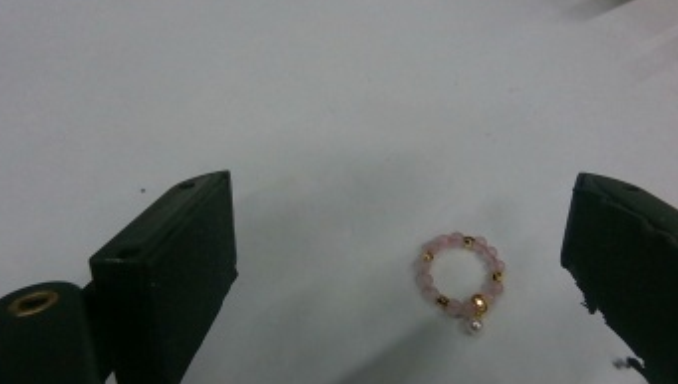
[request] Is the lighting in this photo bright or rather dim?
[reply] Rather dim
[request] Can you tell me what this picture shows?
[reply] A small ring of pink and gold beads with a pearl-like charm lies on a plain pale surface between two dark gripper jaws.
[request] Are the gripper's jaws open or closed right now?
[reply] Open
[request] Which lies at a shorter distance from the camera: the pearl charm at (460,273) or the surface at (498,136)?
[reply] pearl charm at (460,273)
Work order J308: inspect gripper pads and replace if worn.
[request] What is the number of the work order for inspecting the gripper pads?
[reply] The work order number is J308.
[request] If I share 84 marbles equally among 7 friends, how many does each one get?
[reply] Each friend gets 12 marbles.
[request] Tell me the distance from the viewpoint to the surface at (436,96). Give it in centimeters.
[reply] 17.1
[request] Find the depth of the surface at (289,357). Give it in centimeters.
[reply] 12.4
